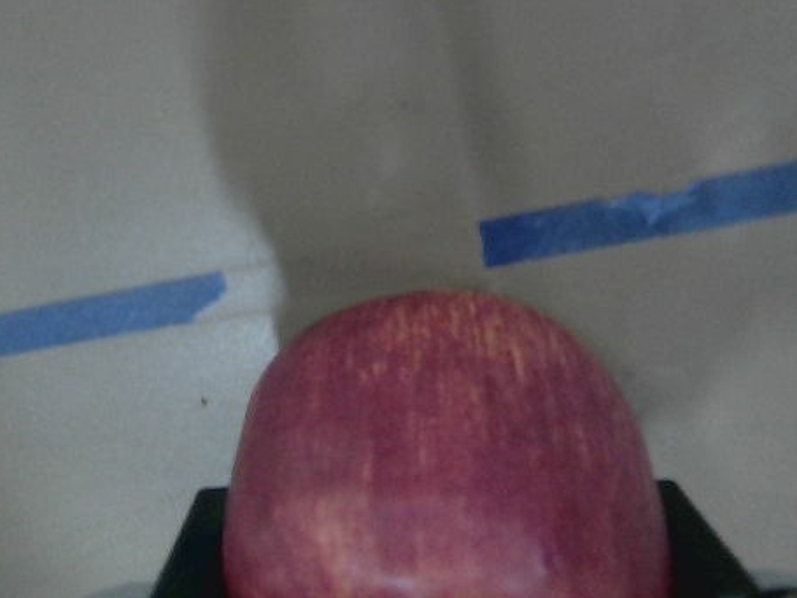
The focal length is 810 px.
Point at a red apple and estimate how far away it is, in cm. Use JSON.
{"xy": [447, 484], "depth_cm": 11.6}
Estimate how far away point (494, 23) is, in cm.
13.3
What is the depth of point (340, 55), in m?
0.138
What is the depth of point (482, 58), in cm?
13.6
